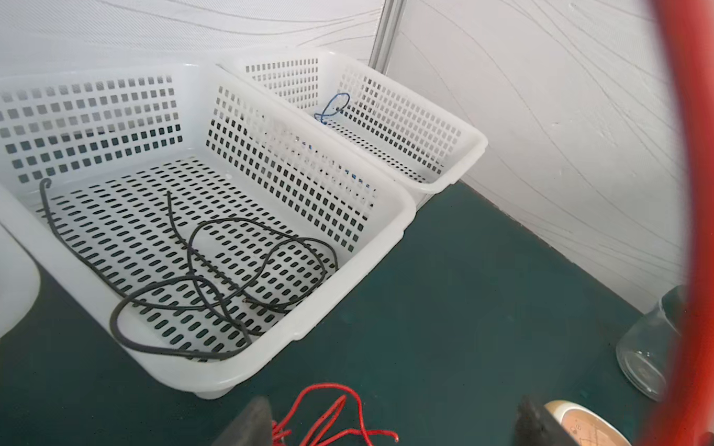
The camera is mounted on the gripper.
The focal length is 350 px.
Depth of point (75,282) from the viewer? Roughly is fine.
8 inches

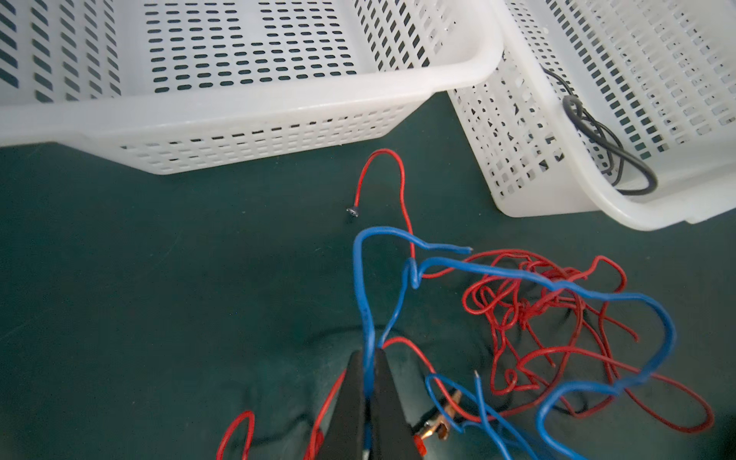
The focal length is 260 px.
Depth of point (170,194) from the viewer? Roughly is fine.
7 inches

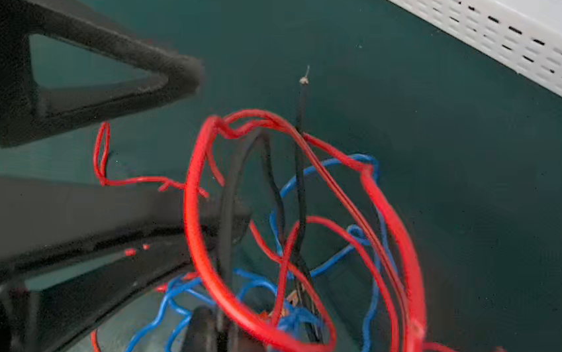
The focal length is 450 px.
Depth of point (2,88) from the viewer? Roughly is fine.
6 inches

